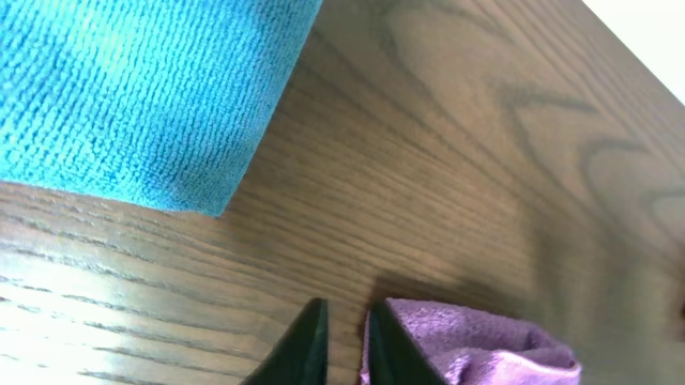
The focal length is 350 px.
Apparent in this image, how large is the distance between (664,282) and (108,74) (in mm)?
466

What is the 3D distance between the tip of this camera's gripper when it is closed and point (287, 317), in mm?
91

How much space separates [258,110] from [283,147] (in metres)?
0.049

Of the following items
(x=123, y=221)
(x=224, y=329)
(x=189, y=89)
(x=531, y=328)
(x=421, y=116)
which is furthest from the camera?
(x=531, y=328)

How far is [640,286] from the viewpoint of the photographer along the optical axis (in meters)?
0.321

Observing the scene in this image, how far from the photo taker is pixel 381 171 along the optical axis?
7.62 inches

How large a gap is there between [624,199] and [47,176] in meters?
0.383

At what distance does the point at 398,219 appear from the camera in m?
0.201

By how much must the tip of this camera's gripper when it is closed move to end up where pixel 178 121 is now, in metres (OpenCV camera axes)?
(-0.051, -0.056, 0.012)

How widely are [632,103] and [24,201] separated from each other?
40.8cm

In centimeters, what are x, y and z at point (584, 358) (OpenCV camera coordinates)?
(20.3, 14.1, 29.2)

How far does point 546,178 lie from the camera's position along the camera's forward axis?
253mm

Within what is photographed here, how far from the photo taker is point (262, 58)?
114mm

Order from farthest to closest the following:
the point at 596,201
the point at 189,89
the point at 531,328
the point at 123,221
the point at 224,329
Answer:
the point at 596,201, the point at 531,328, the point at 224,329, the point at 123,221, the point at 189,89

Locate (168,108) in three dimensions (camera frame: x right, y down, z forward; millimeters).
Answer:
(-54, -26, 106)

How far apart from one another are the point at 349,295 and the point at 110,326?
0.111m

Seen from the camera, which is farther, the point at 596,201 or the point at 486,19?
the point at 596,201

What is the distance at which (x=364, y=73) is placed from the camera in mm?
185

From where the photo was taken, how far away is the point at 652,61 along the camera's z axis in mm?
297

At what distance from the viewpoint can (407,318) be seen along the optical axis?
185 mm

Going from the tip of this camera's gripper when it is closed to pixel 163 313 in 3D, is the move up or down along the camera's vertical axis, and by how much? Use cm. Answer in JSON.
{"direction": "down", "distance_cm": 1.9}

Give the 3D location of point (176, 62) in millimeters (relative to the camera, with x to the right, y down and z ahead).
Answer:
(-51, -39, 104)

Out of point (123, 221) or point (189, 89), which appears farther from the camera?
point (123, 221)

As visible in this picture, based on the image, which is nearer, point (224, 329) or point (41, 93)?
point (41, 93)

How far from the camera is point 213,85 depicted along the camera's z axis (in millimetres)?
109

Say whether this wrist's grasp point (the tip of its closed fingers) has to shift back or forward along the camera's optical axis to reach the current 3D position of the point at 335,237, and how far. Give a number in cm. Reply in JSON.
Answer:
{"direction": "forward", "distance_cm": 9.0}

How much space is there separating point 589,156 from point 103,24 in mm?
316
